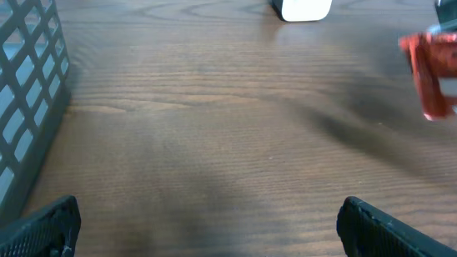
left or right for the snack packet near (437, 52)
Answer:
Right.
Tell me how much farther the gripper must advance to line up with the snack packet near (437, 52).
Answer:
Close to 9.2 centimeters.
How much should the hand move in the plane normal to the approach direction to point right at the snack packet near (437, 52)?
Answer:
Move the gripper 14.0 centimeters right and 3.5 centimeters up.
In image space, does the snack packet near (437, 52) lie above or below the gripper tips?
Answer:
In the photo, the snack packet near (437, 52) is above the gripper tips.
